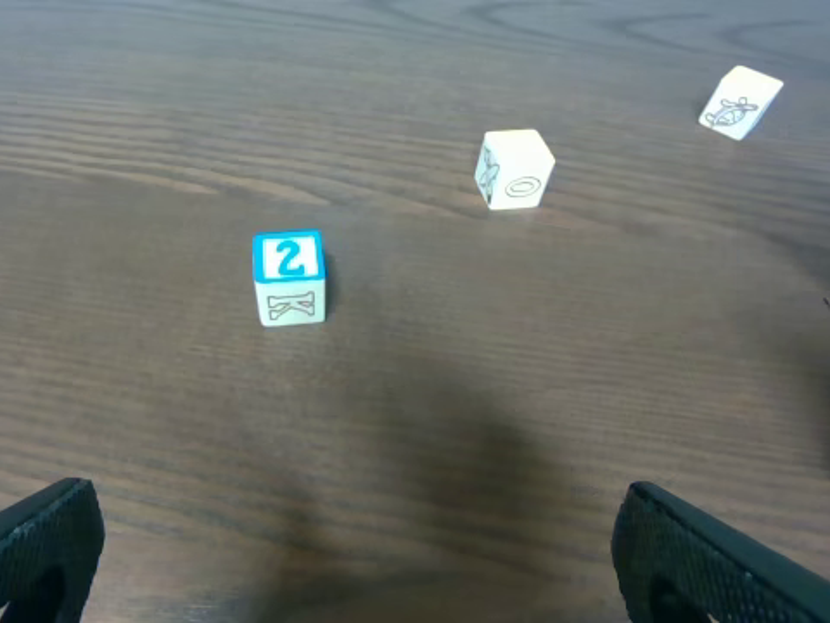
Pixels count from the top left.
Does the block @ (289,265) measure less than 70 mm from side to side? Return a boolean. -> True
